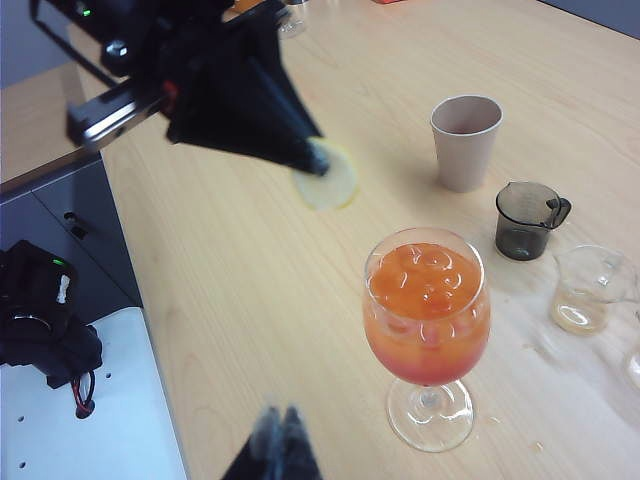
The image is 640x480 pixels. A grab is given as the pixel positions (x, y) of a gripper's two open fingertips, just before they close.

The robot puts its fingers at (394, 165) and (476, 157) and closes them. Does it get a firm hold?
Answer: No

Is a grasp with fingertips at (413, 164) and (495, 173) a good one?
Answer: No

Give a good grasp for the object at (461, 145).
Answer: [[424, 136], [507, 135]]

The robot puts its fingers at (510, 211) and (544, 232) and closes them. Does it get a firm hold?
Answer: No

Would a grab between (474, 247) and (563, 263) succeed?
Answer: No

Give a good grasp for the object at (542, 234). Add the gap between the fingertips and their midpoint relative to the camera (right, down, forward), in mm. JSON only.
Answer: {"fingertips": [[483, 215], [568, 228]], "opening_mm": 81, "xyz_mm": [203, -17, 467]}

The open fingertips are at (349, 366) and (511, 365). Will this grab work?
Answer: No

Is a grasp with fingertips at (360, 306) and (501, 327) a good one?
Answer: Yes

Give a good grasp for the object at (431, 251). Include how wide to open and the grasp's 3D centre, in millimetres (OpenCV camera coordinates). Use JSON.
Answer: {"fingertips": [[354, 318], [502, 319]], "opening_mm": 90, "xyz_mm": [63, 50, 284]}

